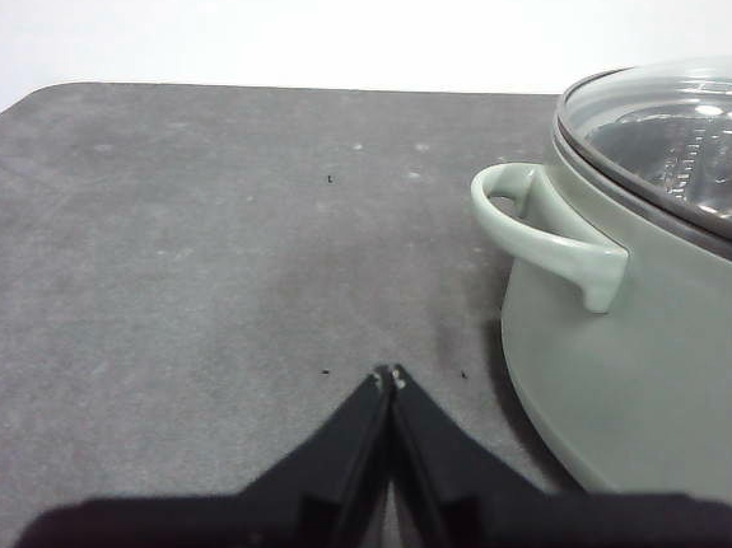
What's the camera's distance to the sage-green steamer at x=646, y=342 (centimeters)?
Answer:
about 18.1 centimeters
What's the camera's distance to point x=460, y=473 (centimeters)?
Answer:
about 8.4 centimeters
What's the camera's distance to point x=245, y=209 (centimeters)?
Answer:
about 45.3 centimeters
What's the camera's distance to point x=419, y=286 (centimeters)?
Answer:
about 37.3 centimeters
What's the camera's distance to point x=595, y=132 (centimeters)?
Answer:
about 26.8 centimeters
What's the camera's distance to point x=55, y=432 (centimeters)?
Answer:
about 26.9 centimeters
